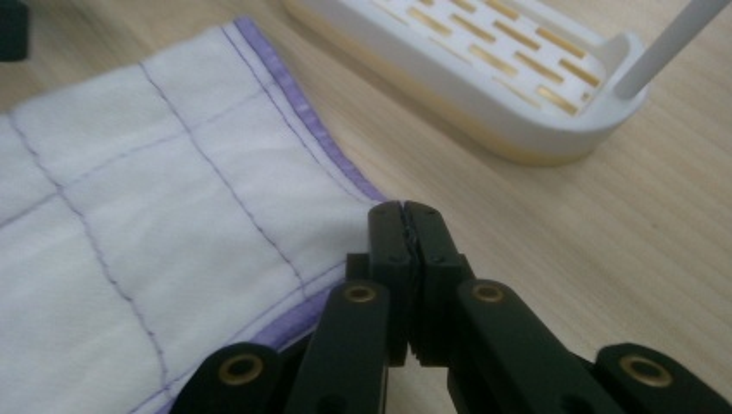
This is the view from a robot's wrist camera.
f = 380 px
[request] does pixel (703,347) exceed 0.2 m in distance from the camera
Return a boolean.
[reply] false
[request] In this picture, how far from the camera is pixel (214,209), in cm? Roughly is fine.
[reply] 11
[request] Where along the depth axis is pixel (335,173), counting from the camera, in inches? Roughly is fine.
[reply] 5
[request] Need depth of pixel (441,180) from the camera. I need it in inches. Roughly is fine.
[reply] 6
